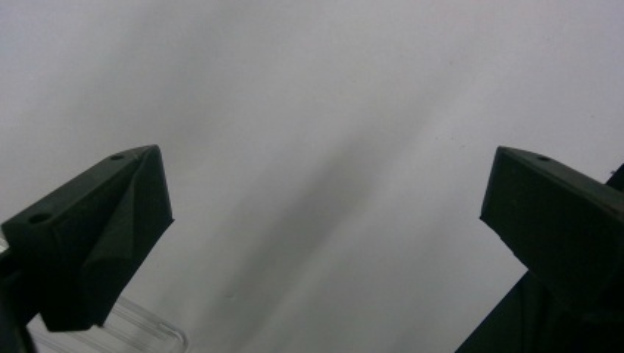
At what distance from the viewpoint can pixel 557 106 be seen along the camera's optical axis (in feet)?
0.492

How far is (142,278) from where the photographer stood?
5.97 inches

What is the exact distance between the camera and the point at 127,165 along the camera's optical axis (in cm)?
7.3

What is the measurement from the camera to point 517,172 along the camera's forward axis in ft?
0.261

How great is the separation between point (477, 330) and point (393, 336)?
0.145 feet

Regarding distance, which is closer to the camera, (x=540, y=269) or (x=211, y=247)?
(x=540, y=269)

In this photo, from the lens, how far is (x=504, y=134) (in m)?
0.151

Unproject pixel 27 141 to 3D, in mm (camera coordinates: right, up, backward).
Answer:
(-125, 15, -139)

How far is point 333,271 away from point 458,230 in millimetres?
65

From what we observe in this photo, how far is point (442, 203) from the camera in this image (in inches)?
6.08

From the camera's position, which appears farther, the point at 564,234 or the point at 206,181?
the point at 206,181

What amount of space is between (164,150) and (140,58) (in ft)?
0.134

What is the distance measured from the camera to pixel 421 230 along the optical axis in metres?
0.156

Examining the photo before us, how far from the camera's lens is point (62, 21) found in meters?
0.132

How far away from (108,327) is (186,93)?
11.9 centimetres

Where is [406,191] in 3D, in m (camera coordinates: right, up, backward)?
(0.046, -0.008, -0.153)
